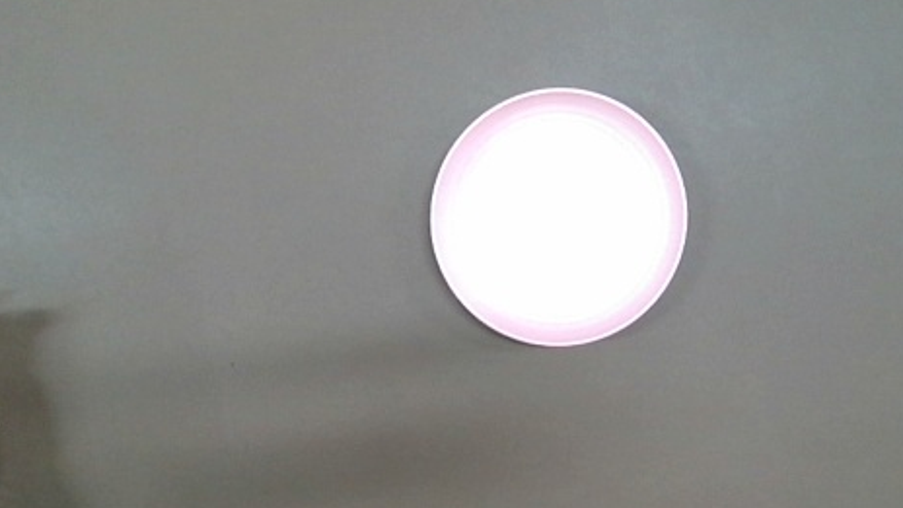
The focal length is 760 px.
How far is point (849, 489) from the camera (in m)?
0.623
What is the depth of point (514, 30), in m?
0.581
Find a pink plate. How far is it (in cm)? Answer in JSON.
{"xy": [559, 217], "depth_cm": 59.2}
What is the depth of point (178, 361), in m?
0.626
